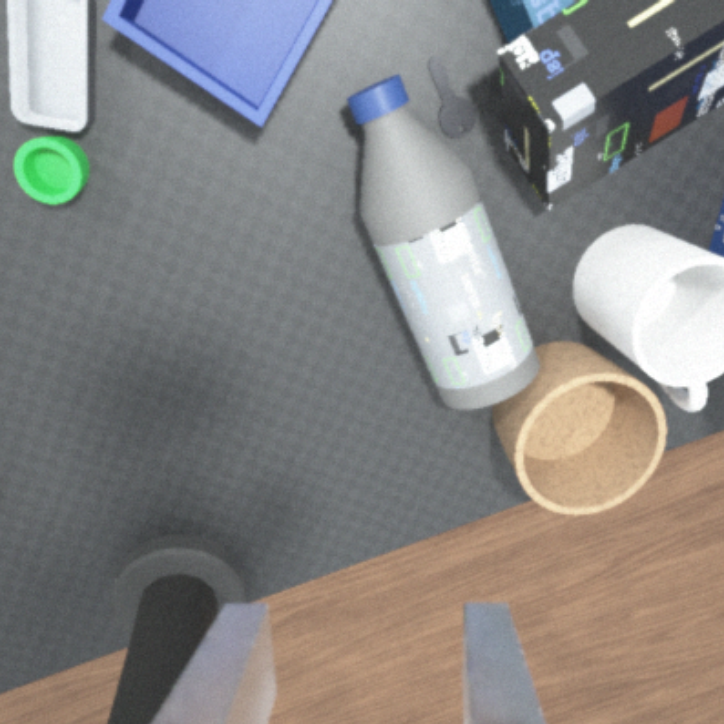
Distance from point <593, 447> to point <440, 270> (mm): 194 mm
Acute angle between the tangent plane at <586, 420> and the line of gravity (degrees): 90°
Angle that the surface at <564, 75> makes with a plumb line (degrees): 52°
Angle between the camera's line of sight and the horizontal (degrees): 69°
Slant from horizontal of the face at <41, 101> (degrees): 1°
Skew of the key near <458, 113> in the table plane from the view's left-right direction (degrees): 54°
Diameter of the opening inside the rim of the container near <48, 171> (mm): 24 mm
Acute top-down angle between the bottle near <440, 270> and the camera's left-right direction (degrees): 66°
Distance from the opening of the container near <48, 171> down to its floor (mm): 21 mm
